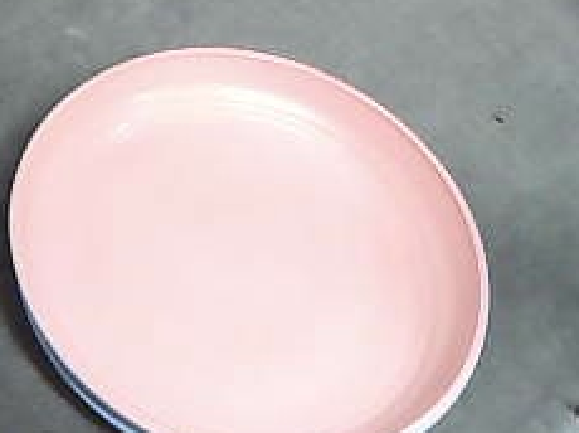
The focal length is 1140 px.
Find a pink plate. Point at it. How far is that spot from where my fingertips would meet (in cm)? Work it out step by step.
Where the fingertips would meet: at (343, 339), depth ~ 12.3 cm
Pink plate: at (250, 263), depth ~ 49.1 cm
Ahead = object depth - fingertip depth = 49.1 - 12.3 = 36.8 cm
Right of the fingertips ~ -3.7 cm
Down from the fingertips ~ 5.6 cm
Total distance = sqrt(ahead**2 + right**2 + down**2) = sqrt(36.8**2 + (-3.7)**2 + 5.6**2) = 37.4 cm
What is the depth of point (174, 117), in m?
0.524
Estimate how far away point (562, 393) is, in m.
0.499
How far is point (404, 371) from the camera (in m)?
0.471
